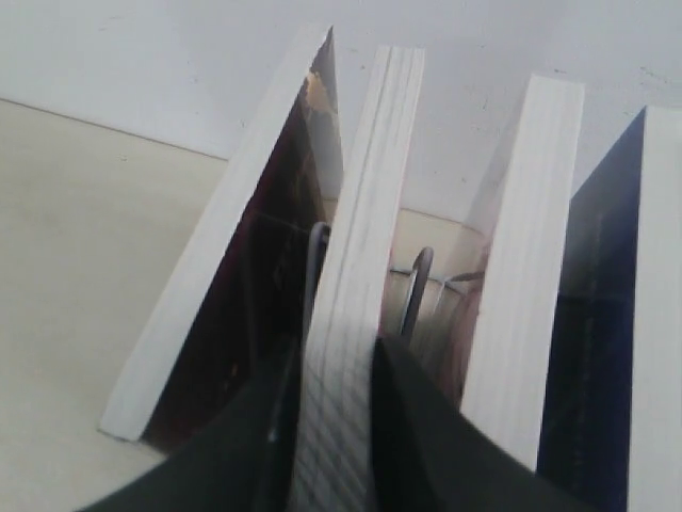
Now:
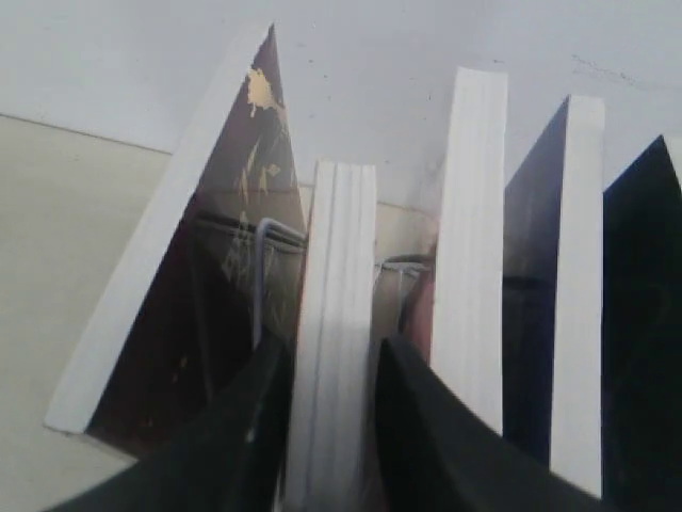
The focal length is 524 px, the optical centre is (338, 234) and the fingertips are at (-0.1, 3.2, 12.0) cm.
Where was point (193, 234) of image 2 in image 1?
[248, 239]
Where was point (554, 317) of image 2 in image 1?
[631, 337]
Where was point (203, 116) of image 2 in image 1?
[261, 119]
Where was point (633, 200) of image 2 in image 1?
out of view
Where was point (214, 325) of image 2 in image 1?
[262, 334]
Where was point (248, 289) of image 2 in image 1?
[297, 298]
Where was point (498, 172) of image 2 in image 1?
[566, 183]
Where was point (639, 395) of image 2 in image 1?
out of view
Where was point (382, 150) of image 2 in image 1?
[430, 160]
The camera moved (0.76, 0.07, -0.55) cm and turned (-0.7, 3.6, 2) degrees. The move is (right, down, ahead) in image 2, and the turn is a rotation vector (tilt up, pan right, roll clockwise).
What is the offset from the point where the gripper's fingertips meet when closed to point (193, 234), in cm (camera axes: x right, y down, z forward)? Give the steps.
In image 1: (248, 239)
Lens distortion: small
Corrected for the turn = (248, 239) rotated by (0.7, -3.6, -2) degrees = (214, 236)
Disparity in x = 214 - 193 = 21 px
Pixels from centre = 214 - 338 = -124 px
Depth = (focal length * move right - pixels from centre * move ahead) / disparity = (524 * 0.76 - (-124) * (-0.55)) / 21 = (398.24 - 68.2) / 21 = 330.04 / 21 = 15.7 cm
Right of the camera = (x - centre x) * depth / focal length = (193 - 338) * 15.7 / 524 = -4.3 cm
Down from the camera = (y - centre y) * depth / focal length = (234 - 234) * 15.7 / 524 = 0.0 cm
From the fingertips = (right, down, depth) - fingertips = (-4.3, 0.0, 15.7) - (-0.1, 3.2, 12.0) = (-4.2, -3.2, 3.7) cm
Between the fingers? no
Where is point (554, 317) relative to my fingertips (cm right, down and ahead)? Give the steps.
In image 1: (631, 337)
Lens distortion: small
Corrected for the turn = (631, 337) rotated by (0.7, -3.6, -2) degrees = (592, 318)
Disparity in x = 592 - 554 = 38 px
Pixels from centre = 592 - 338 = 254 px
Depth = (focal length * move right - pixels from centre * move ahead) / disparity = (524 * 0.76 - 254 * (-0.55)) / 38 = (398.24 - (-139.7)) / 38 = 537.94 / 38 = 14.2 cm
Right of the camera = (x - centre x) * depth / focal length = (554 - 338) * 14.2 / 524 = 5.9 cm
Down from the camera = (y - centre y) * depth / focal length = (317 - 234) * 14.2 / 524 = 2.2 cm
From the fingertips = (right, down, depth) - fingertips = (5.9, 2.2, 14.2) - (-0.1, 3.2, 12.0) = (6.0, -1.0, 2.2) cm
Between the fingers? no
